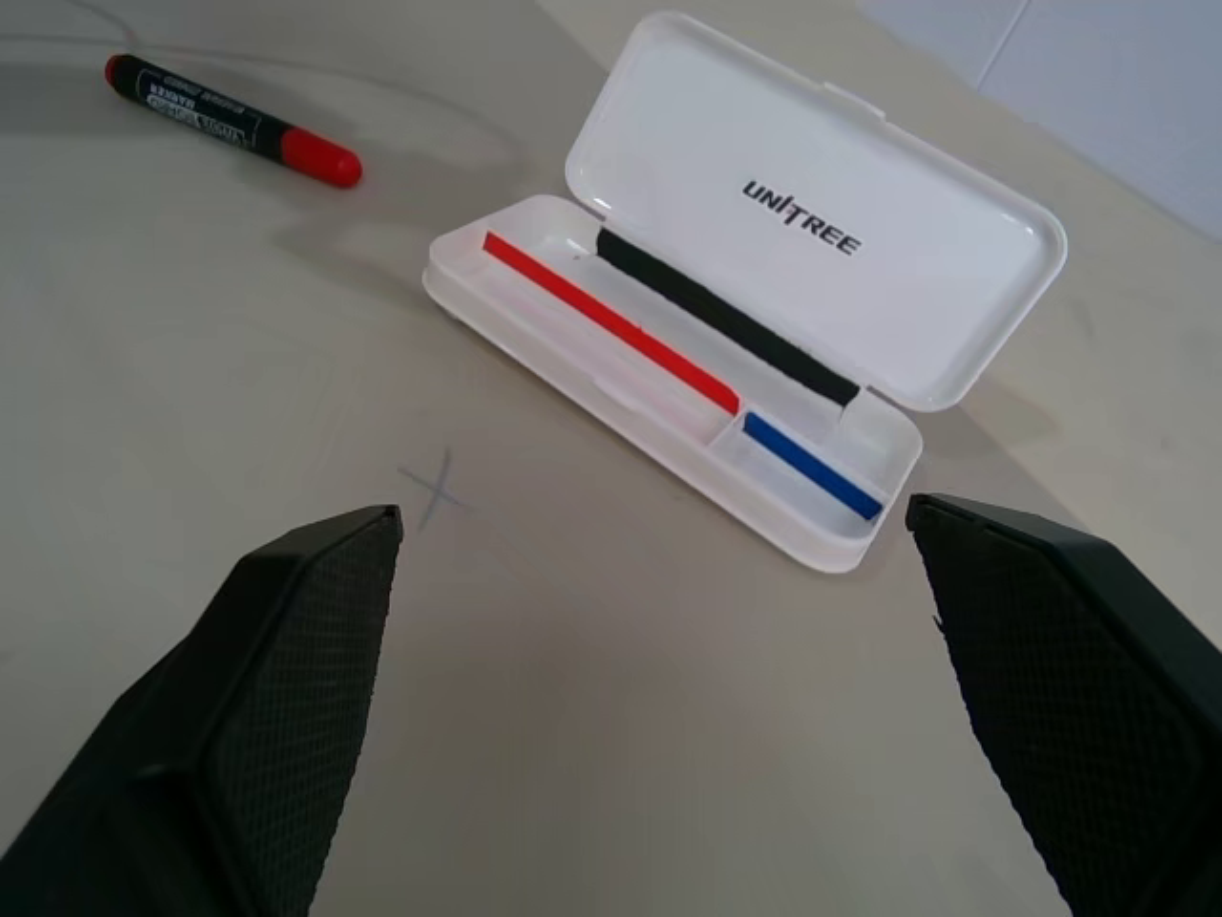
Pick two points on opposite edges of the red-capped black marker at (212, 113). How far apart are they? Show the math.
True size ≈ 12.6 cm
Edge pixels: (105, 67), (360, 176)
Apparent size = √((360 - 105)² + (176 - 67)²) = 277 px
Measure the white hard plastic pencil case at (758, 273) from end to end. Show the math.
True size ≈ 19.3 cm
Edge pixels: (575, 148), (950, 404)
Apparent size = √((950 - 575)² + (404 - 148)²) = 454 px
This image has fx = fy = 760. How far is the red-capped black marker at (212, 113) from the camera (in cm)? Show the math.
Depth = focal length · true size / apparent size = 760 · 12.6 / 277 = 34.6 cm
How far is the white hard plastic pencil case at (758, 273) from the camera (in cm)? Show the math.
Depth = focal length · true size / apparent size = 760 · 19.3 / 454 = 32.3 cm
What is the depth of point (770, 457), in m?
0.281
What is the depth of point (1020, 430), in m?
0.362
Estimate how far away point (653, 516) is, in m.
0.258
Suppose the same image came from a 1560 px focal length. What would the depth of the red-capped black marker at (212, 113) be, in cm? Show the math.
Depth = focal length · true size / apparent size = 1560 · 12.6 / 277 = 71.0 cm
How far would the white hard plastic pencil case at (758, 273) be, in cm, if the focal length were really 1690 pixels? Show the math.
Depth = focal length · true size / apparent size = 1690 · 19.3 / 454 = 71.8 cm
